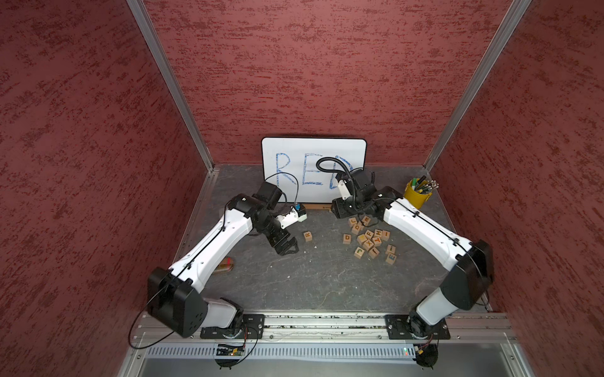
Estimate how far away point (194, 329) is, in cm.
44.6
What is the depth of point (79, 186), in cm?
55.7
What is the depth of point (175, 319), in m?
0.426
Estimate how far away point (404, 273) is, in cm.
87.9
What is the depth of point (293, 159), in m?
0.926
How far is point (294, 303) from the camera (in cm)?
80.5
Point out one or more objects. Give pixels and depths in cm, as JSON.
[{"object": "wooden block purple i", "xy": [374, 252], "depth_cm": 90.1}, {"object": "wooden block green J", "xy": [359, 251], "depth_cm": 90.0}, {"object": "wooden block blue E", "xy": [390, 258], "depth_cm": 88.6}, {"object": "wooden block letter X", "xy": [367, 245], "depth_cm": 91.5}]
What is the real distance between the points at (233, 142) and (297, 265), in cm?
68.4
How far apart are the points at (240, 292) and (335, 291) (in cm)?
34.5
